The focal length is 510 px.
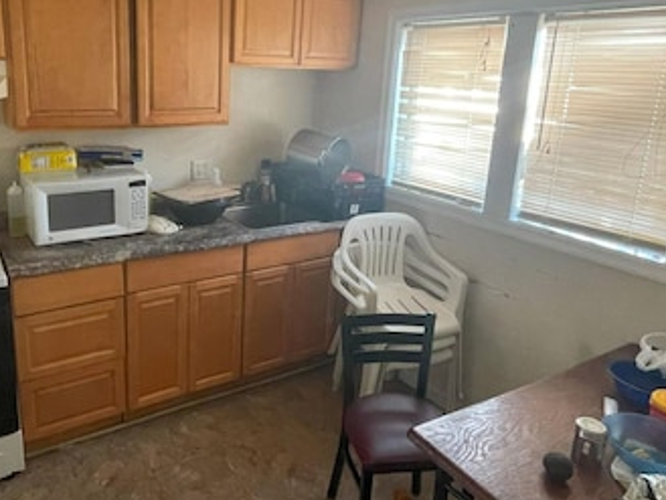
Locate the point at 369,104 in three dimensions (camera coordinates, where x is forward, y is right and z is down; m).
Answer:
(3.12, 0.19, -0.91)

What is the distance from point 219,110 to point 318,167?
66 cm

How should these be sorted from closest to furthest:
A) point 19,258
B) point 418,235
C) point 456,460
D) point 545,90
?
1. point 456,460
2. point 19,258
3. point 545,90
4. point 418,235

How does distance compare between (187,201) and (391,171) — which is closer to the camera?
(187,201)

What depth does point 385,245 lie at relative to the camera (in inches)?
117

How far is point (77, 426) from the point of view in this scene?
7.64 ft

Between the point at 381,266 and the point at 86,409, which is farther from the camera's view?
the point at 381,266

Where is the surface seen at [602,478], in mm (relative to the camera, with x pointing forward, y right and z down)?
(1495, 639, 549)

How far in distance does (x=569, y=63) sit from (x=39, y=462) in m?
2.90

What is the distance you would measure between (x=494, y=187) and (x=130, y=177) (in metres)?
1.74

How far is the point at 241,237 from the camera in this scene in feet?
8.38

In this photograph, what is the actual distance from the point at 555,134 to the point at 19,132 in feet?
8.28

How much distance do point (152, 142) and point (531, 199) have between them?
1.99 metres

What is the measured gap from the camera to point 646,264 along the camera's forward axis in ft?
7.20

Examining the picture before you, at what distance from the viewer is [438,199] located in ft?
9.49

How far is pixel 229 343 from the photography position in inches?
108

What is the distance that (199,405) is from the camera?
9.08ft

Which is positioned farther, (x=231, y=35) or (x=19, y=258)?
(x=231, y=35)

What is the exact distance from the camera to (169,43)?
236 cm

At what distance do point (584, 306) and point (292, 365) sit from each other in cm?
153

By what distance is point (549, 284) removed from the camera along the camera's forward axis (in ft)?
8.24

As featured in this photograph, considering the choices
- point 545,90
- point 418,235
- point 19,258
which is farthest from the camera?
point 418,235

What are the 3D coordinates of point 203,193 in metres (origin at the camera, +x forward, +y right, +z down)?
(2.66, -0.72, -0.32)
